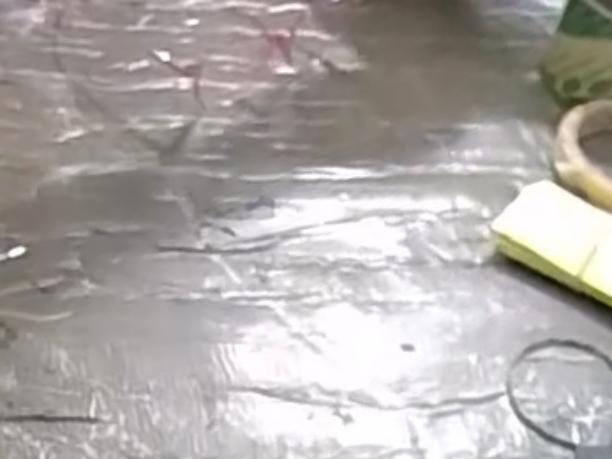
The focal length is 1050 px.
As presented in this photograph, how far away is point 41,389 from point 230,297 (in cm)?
10.5

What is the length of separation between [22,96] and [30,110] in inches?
0.56

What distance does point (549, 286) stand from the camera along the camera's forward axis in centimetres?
53.9

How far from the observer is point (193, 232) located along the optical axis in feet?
1.745

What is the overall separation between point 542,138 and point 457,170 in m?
0.064

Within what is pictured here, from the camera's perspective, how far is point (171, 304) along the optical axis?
49.6cm

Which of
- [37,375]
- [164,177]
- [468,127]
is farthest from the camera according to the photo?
[468,127]

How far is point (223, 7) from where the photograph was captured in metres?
0.695

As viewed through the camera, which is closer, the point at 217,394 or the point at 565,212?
the point at 217,394

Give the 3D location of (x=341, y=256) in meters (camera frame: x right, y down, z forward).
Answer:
(0.017, 0.014, 0.537)

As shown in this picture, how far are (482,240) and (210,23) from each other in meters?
0.235

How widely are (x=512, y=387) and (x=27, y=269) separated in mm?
233

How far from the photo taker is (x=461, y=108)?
0.644 meters

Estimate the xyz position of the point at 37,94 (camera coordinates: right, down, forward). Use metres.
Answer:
(-0.153, -0.077, 0.594)

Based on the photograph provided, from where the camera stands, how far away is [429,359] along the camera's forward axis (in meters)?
0.496

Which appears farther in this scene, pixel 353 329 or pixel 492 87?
pixel 492 87

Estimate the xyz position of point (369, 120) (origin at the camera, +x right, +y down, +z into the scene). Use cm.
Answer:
(3.5, -6.2, 62.4)

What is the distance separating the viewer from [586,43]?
2.090 feet

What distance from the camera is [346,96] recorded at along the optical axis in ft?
2.101

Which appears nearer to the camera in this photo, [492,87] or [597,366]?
[597,366]

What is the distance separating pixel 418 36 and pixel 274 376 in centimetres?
30.3

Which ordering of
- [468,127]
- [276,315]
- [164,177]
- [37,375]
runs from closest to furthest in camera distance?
[37,375] → [276,315] → [164,177] → [468,127]

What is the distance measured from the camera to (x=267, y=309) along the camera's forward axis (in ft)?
1.649
